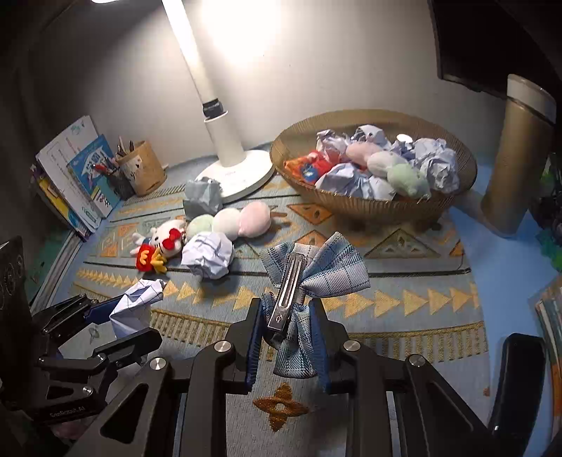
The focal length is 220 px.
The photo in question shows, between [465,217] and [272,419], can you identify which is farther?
[465,217]

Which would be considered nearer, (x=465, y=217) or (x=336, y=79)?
(x=465, y=217)

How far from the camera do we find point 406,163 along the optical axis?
186mm

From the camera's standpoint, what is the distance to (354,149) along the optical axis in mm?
227

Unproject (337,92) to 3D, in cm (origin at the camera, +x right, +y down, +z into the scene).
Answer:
(9.5, -27.6, 30.2)

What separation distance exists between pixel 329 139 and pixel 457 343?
0.29 m

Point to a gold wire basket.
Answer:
(372, 204)

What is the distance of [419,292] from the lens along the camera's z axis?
17.1 cm

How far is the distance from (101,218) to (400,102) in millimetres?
791

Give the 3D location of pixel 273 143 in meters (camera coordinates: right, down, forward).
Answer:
(-0.014, -0.141, 0.267)

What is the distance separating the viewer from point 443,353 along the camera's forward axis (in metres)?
0.13

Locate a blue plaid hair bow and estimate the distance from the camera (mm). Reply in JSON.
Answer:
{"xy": [316, 271], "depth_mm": 124}

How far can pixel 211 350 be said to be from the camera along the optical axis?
74mm

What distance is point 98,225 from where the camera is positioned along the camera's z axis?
1.476 feet

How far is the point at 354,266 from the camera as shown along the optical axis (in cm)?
12.2

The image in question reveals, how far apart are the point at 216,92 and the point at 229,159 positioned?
15.1cm

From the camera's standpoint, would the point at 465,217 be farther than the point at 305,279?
Yes

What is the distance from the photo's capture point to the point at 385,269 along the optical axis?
196mm

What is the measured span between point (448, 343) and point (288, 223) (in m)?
0.22
